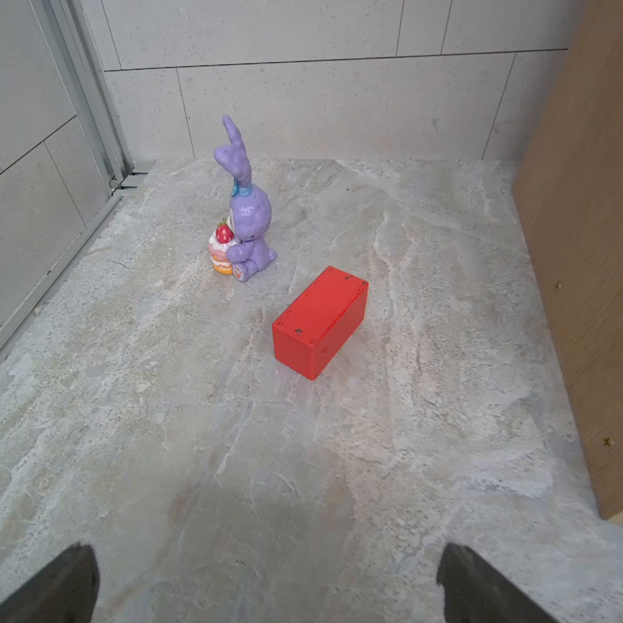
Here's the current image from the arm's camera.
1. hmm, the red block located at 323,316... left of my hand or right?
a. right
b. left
a
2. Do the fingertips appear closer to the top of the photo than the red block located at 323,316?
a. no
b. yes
a
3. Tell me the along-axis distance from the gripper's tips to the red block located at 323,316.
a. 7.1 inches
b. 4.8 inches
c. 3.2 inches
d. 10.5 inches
b
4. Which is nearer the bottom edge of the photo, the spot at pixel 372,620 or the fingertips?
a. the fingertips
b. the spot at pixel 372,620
b
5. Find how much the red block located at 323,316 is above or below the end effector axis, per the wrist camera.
0.5 inches up.
